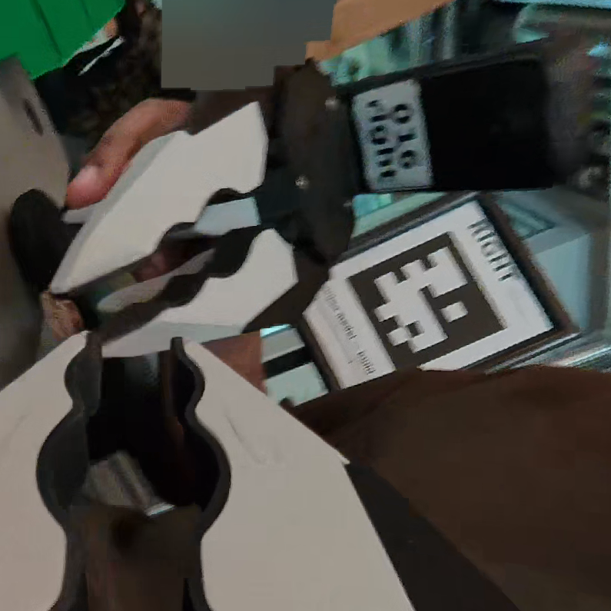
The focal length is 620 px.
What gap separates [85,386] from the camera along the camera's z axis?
4.44 inches

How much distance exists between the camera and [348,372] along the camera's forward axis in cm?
86.4

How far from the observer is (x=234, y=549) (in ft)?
0.251

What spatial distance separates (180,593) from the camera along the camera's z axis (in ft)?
0.821

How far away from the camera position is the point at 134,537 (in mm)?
292

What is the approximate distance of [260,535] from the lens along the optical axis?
0.262 ft
